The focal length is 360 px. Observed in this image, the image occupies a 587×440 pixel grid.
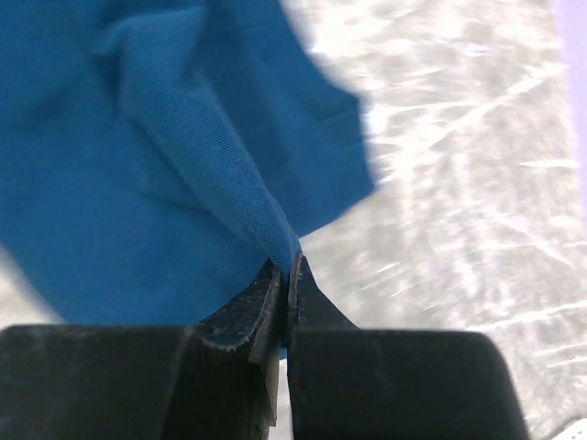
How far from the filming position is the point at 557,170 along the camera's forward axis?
33.2cm

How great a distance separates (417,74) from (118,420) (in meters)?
0.30

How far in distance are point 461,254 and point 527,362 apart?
148 mm

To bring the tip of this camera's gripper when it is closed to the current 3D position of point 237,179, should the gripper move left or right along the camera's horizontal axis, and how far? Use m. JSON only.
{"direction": "left", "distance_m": 0.019}

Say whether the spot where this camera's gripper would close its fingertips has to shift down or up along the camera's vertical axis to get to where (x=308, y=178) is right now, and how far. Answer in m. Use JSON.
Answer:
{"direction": "up", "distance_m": 0.045}

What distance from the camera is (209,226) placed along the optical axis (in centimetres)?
21.0

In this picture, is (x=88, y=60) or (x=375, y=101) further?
(x=375, y=101)

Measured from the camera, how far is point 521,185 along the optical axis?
322mm

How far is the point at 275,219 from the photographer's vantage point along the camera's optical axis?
0.14 m

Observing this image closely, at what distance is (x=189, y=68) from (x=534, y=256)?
337 millimetres

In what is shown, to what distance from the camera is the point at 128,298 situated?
8.42 inches

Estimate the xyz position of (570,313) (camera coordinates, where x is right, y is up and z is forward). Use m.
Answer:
(0.276, -0.097, 0.364)

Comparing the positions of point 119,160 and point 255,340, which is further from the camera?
point 119,160

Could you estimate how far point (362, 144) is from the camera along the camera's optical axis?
0.885 feet

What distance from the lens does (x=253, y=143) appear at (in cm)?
23.2

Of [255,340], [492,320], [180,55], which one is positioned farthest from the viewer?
[492,320]

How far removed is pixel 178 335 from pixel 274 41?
238 mm

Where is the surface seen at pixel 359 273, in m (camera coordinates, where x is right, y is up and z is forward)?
(0.047, -0.044, 0.285)

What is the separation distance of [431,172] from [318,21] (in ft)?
0.47

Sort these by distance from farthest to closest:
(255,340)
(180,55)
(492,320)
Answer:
(492,320) → (180,55) → (255,340)

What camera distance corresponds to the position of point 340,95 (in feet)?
0.84

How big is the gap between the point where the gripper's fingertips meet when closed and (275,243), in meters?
0.02

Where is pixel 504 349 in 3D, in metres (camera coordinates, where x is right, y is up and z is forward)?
(0.197, -0.127, 0.344)

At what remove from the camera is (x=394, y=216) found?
288 mm

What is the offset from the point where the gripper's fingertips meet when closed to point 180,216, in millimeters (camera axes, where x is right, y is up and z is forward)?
(-64, 19, 59)

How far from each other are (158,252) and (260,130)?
9.9cm

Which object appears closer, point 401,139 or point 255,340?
point 255,340
